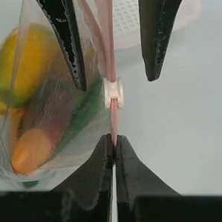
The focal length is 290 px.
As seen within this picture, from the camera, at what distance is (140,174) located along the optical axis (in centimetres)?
9.4

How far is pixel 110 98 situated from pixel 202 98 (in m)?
0.492

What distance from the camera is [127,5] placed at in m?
0.557

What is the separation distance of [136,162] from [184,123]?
478 mm

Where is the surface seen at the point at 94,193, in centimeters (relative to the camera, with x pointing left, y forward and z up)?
(0.4, 7.8, -2.2)

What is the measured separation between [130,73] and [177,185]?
22.1 centimetres

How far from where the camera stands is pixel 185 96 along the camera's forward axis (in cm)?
58.0

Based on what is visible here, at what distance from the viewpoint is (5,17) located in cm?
45.4

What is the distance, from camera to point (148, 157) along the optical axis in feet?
1.677

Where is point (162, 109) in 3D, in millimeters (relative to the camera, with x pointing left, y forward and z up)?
(-97, 548, 3)

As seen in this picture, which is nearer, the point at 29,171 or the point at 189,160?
the point at 29,171

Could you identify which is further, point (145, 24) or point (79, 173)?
point (145, 24)

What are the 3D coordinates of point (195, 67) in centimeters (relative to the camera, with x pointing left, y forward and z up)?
(-17.9, 60.9, 9.3)

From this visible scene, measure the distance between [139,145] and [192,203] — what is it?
1.577 feet

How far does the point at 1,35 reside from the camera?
44.5 centimetres

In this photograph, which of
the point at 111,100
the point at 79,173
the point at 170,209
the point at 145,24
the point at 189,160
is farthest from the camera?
the point at 189,160

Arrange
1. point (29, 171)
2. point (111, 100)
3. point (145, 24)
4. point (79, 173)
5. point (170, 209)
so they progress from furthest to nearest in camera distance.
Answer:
point (29, 171)
point (111, 100)
point (145, 24)
point (79, 173)
point (170, 209)

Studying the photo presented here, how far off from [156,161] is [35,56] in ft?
0.986

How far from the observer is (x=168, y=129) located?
0.545 metres

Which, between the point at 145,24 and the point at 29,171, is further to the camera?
the point at 29,171

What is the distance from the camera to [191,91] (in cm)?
59.0

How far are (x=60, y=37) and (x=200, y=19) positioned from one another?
0.600m

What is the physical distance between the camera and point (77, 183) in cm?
8.6
